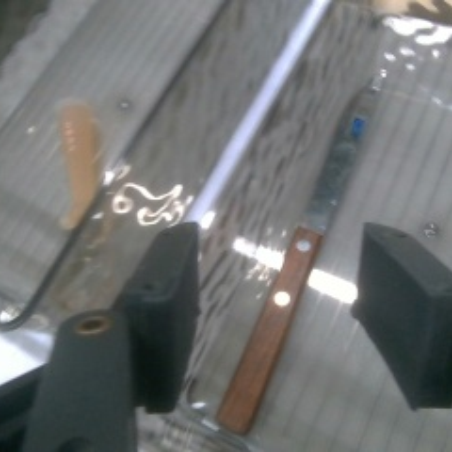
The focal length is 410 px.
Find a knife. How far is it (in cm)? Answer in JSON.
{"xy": [243, 396], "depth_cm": 18.3}
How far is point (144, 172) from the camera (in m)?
0.17
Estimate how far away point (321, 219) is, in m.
0.21
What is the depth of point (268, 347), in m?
0.19
